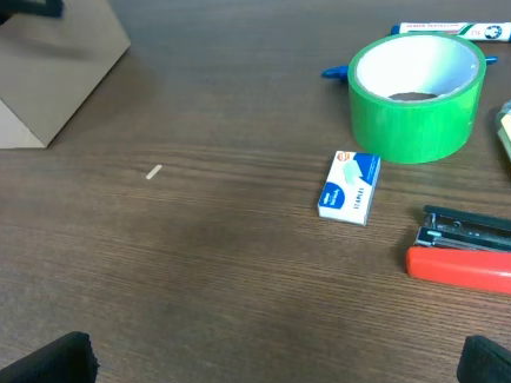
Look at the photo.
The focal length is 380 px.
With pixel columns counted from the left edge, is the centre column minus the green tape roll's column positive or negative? negative
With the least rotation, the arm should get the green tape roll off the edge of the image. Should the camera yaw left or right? left
